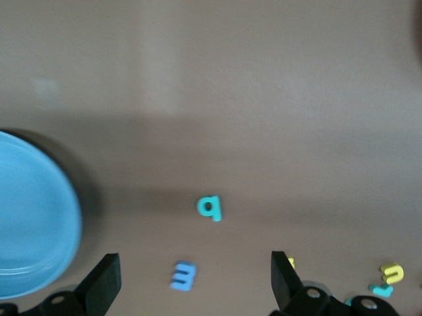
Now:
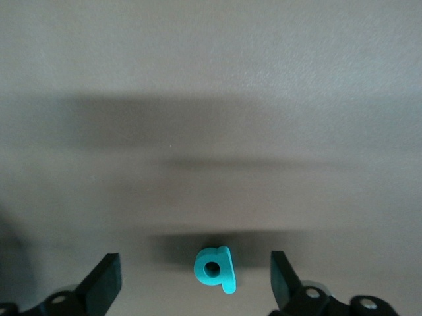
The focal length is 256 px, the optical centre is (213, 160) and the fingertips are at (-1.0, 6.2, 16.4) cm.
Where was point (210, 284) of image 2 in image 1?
[204, 215]
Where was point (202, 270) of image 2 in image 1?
[201, 206]
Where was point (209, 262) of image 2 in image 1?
[206, 202]
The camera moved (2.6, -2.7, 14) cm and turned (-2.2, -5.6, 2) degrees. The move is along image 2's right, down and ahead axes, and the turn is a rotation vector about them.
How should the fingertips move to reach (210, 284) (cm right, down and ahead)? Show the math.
Match in image 1: (204, 215)
Lens distortion: small
Without the rotation = (204, 215) rotated by (2.2, 5.6, -2) degrees = (231, 205)
Disparity in y = 205 − 284 = -79 px
Pixels from centre = 205 − 160 = 45 px
Depth = (focal length × move down − pixels from centre × move ahead) ÷ disparity = (256 × (-2.7) − 45 × 14) ÷ (-79) = (-691.2 − 630) ÷ (-79) = -1321.2 ÷ (-79) = 16.7 cm
Right of the camera = (x − centre x) × depth ÷ focal length = (210 − 213) × 16.7 ÷ 256 = -0.2 cm
Down from the camera = (y − centre y) × depth ÷ focal length = (284 − 160) × 16.7 ÷ 256 = 8.1 cm
Offset = (right, down, depth) − fingertips = (-0.2, 8.1, 16.7) − (-1.0, 6.2, 16.4) = (0.8, 1.9, 0.3) cm
Would closing now pinch that exact spot? no
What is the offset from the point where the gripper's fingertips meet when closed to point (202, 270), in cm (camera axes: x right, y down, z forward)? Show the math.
Match in image 1: (201, 206)
Lens distortion: small
Without the rotation = (201, 206) rotated by (2.2, 5.6, -2) degrees = (227, 196)
Disparity in y = 196 − 270 = -74 px
Pixels from centre = 196 − 160 = 36 px
Depth = (focal length × move down − pixels from centre × move ahead) ÷ disparity = (256 × (-2.7) − 36 × 14) ÷ (-74) = (-691.2 − 504) ÷ (-74) = -1195.2 ÷ (-74) = 16.2 cm
Right of the camera = (x − centre x) × depth ÷ focal length = (202 − 213) × 16.2 ÷ 256 = -0.7 cm
Down from the camera = (y − centre y) × depth ÷ focal length = (270 − 160) × 16.2 ÷ 256 = 7.0 cm
Offset = (right, down, depth) − fingertips = (-0.7, 7.0, 16.2) − (-1.0, 6.2, 16.4) = (0.3, 0.8, -0.2) cm
Would closing now pinch that exact spot? yes
